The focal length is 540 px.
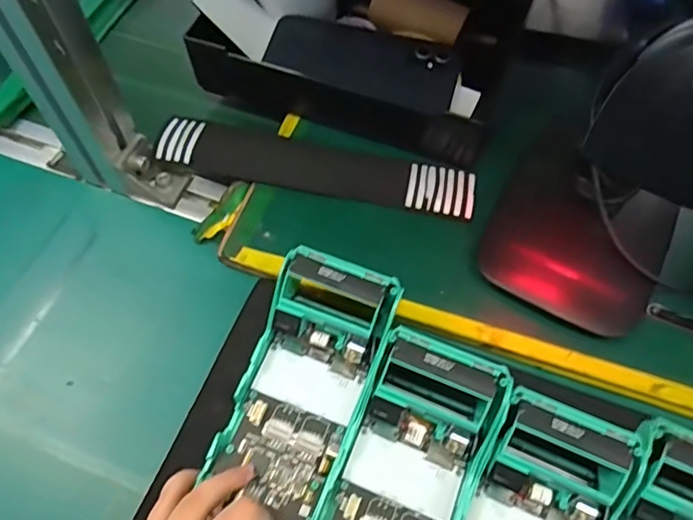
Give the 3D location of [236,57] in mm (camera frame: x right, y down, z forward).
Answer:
(-90, -164, 435)

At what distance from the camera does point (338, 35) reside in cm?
47.4

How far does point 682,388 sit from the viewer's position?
13.86 inches

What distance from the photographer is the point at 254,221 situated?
0.41 meters

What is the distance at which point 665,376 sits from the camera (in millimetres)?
364

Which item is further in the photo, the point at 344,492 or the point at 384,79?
the point at 384,79

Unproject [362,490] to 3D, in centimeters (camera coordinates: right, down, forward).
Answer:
(0.9, 13.7, 31.9)

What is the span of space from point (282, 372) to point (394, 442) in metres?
0.08

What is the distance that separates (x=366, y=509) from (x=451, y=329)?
0.428ft

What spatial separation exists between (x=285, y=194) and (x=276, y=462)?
19.5 cm

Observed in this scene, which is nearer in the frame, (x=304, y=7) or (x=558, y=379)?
(x=558, y=379)

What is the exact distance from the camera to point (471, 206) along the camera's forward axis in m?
0.42

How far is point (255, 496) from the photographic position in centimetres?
31.3

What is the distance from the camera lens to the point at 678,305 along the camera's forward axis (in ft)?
1.23

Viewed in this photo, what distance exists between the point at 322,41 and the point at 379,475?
1.174 ft

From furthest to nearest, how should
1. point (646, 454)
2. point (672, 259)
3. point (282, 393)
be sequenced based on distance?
point (672, 259) → point (282, 393) → point (646, 454)

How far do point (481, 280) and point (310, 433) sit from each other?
0.542 ft

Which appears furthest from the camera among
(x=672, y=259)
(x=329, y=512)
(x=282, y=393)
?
(x=672, y=259)

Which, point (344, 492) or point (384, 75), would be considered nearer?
point (344, 492)

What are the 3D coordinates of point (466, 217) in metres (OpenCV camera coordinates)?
(0.093, -0.033, 0.413)

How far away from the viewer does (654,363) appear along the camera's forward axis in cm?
36.6

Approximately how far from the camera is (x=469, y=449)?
0.31m

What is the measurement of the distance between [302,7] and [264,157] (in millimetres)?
151
